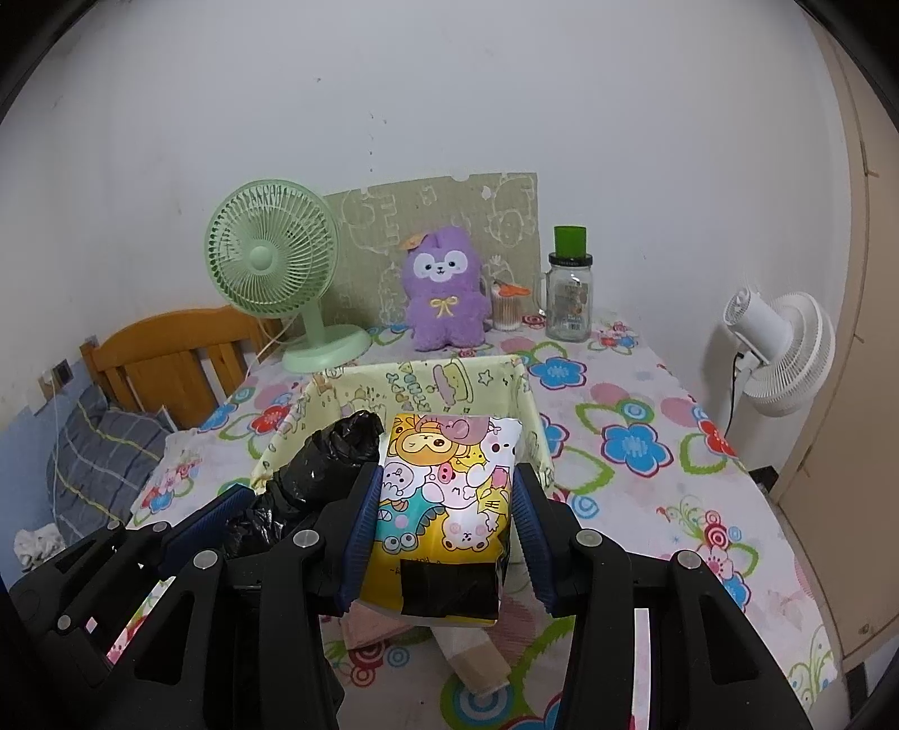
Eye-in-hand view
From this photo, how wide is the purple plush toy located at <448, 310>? around 0.123 m
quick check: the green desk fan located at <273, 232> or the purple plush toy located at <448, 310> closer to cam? the green desk fan
